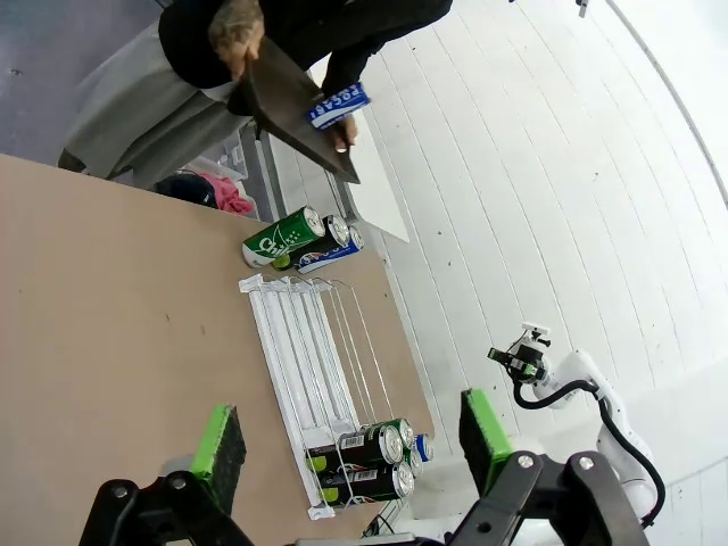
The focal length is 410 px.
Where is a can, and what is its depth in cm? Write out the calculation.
Location: (299, 228)
Edges: (274, 223), (289, 251)
Size in the image = sqrt((289 - 274)^2 + (251 - 223)^2) = 32 px
Actual size ≈ 4.7 cm
Distance from the camera = focal length * actual size / size in the image = 410 * 4.7 / 32 = 60.2 cm
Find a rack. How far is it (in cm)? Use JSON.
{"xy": [309, 319], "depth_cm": 73.2}
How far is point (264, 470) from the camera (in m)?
0.500
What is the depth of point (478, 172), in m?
2.107
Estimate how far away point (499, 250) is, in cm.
203.9
